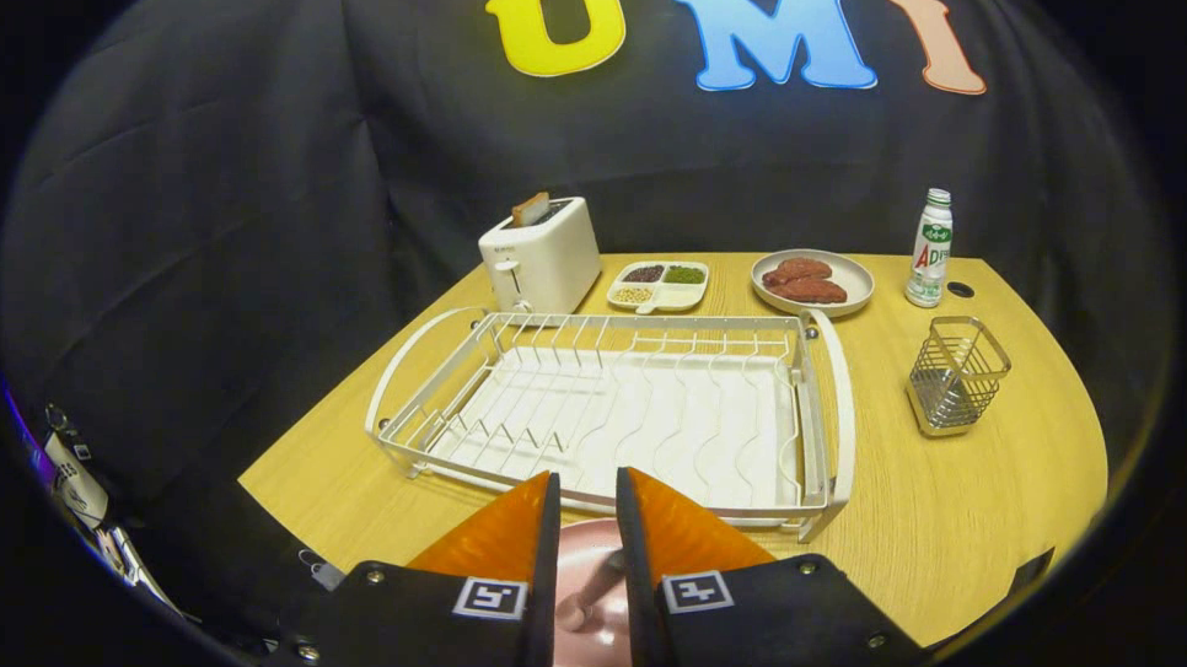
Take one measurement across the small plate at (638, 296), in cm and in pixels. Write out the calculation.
Physical size ≈ 15.8 cm
Edge pixels: (610, 287), (705, 287)
Size in the image = 705 − 610 = 95 px
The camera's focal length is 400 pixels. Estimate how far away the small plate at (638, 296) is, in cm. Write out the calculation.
Depth = focal length × physical size / size in the image = 400 × 15.8 / 95 = 66.5 cm
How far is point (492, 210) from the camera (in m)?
0.892
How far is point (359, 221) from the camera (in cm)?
90.3
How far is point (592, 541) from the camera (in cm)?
25.8
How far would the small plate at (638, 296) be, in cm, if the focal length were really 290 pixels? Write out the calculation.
Depth = focal length × physical size / size in the image = 290 × 15.8 / 95 = 48.2 cm
